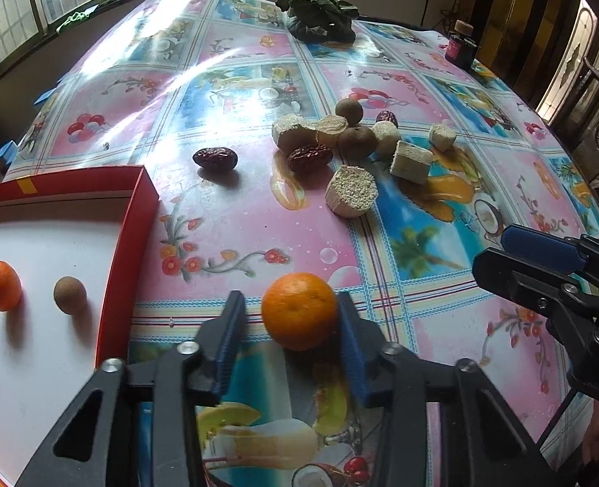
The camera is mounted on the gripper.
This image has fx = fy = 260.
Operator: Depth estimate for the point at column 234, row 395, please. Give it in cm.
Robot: 10.6 cm
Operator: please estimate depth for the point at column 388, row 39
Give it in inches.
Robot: 14.1 in
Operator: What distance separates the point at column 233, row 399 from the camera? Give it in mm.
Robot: 105 mm
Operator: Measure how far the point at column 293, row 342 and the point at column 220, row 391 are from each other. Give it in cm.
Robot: 4.4 cm
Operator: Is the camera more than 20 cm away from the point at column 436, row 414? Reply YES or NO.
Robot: NO
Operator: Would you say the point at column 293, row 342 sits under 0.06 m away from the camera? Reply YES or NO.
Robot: NO
